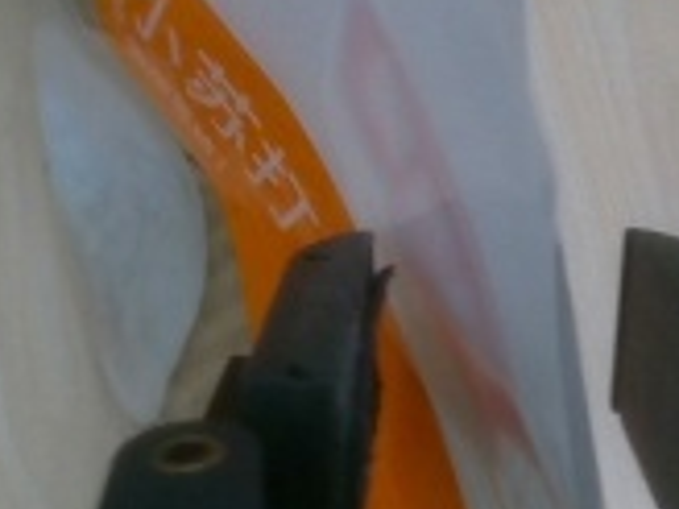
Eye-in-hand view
The surface at (x=643, y=117) and the surface at (x=561, y=188) sit about 3.2 cm from each other.
The real-world distance between the surface at (x=349, y=246) and the surface at (x=643, y=196) is approximately 15.8 cm.
The direct distance between the surface at (x=316, y=420) and the surface at (x=84, y=146) works out to 19.9 cm.
The surface at (x=84, y=146) is at a depth of 25.6 cm.
Comparing the surface at (x=316, y=420) with the surface at (x=39, y=469), the nearer to the camera is the surface at (x=316, y=420).
From the lens, the surface at (x=643, y=117) is about 24.6 cm away.
Of the two, the surface at (x=349, y=246) and the surface at (x=561, y=188), the farther is the surface at (x=561, y=188).
The distance between the lens and the surface at (x=643, y=196) is 24.0 cm.
